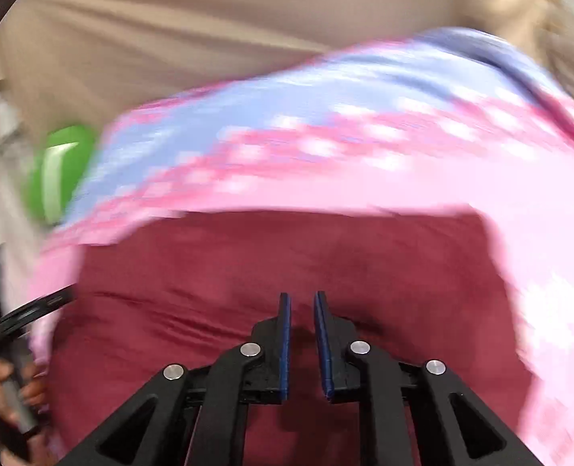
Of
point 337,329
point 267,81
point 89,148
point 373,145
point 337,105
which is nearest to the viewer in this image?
point 337,329

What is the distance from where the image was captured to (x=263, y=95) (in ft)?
1.206

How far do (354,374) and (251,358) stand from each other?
3.4 cm

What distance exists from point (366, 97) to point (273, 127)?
0.132m

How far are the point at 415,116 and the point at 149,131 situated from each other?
22.38 inches

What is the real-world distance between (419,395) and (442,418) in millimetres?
15

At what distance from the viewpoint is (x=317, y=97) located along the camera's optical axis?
0.317m

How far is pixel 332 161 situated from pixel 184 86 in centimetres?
49.1

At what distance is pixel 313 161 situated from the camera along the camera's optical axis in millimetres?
259

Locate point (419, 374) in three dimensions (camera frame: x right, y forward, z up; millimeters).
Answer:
(43, 63, -45)

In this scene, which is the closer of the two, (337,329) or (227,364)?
(227,364)

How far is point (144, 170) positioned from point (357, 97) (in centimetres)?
40.5

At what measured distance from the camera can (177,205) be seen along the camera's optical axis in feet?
1.021

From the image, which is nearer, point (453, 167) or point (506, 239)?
point (506, 239)

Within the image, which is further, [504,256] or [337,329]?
[504,256]

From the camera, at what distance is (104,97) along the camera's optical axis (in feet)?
1.621

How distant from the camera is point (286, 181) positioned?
0.258m

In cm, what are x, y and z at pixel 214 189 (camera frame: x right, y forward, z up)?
(-8.8, 29.4, 5.3)

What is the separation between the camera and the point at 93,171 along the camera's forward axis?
21.32 inches

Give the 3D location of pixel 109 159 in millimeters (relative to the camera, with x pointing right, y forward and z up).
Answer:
(-476, 526, 201)

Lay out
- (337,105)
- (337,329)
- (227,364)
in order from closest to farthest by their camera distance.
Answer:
(227,364) → (337,329) → (337,105)

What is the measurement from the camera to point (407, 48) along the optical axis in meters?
0.305

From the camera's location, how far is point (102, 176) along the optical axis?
52.2cm
